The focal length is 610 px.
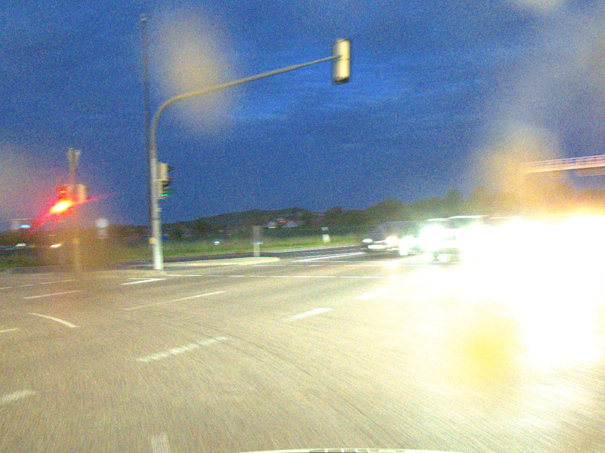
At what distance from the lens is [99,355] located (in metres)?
7.70

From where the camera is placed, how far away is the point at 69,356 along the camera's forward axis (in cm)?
769

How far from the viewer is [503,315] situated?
9713 mm

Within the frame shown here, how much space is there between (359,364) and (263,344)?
5.98 ft

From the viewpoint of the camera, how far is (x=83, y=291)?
15.3m

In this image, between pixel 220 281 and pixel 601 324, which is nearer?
pixel 601 324

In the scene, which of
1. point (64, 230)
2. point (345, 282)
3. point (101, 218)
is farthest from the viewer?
point (101, 218)

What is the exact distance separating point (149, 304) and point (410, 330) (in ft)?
19.6

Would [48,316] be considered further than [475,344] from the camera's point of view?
Yes

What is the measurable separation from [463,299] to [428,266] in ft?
26.8

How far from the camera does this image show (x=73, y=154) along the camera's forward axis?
2084cm

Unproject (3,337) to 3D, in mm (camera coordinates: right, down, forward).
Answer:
(-4466, 1579, 9308)

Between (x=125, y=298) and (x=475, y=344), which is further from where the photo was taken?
(x=125, y=298)

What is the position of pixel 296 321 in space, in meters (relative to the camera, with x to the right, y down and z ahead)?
(-0.09, 1.44, 9.79)

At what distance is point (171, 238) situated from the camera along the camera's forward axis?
37002 mm

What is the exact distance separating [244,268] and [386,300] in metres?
9.79

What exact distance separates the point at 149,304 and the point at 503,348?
7.69 m

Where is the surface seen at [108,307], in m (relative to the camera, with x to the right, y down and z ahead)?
(-3.83, 1.53, 12.24)

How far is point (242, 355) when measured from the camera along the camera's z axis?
7.35m

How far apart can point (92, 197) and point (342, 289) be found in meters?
11.0

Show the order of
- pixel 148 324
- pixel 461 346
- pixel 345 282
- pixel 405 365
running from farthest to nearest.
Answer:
pixel 345 282 > pixel 148 324 > pixel 461 346 > pixel 405 365

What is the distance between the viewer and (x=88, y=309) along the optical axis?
474 inches

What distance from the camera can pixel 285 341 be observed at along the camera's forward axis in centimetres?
812
